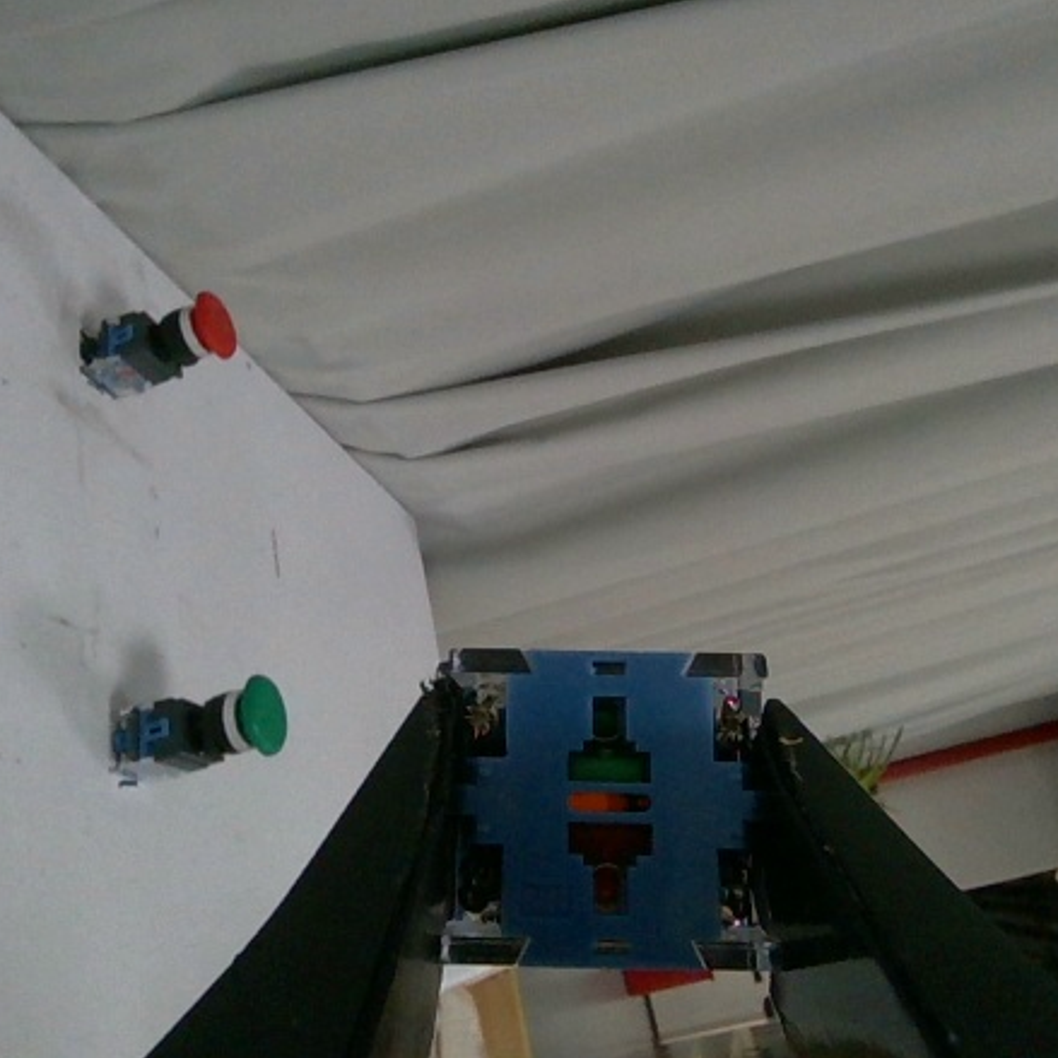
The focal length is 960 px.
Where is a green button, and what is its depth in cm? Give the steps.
Position in the image: (256, 712)
Edge pixels: (261, 676), (261, 753)
Size in pixels = 753 - 676 = 77 px
True size: about 3.5 cm
Distance = focal length * true size / size in pixels = 960 * 3.5 / 77 = 43.6 cm
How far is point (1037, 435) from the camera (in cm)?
101.2
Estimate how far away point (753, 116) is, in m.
0.562
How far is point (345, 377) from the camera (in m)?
0.753
